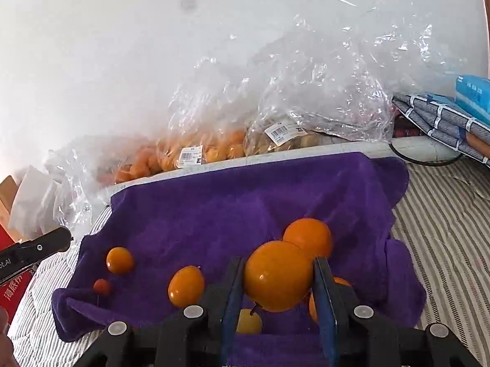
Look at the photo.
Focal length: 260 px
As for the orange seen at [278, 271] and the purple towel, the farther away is the purple towel.
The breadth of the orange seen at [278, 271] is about 1.2 inches.
